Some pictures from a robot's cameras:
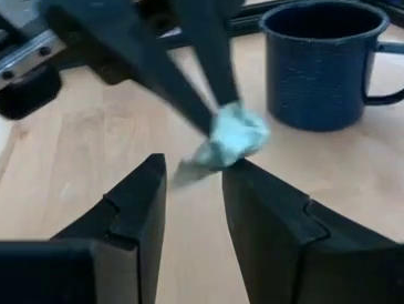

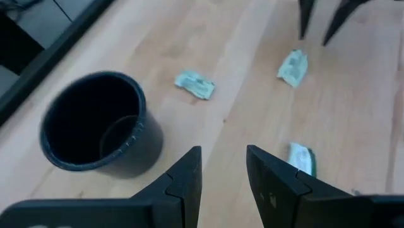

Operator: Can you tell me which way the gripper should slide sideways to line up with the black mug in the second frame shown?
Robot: left
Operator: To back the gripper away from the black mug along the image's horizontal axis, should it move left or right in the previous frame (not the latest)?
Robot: left
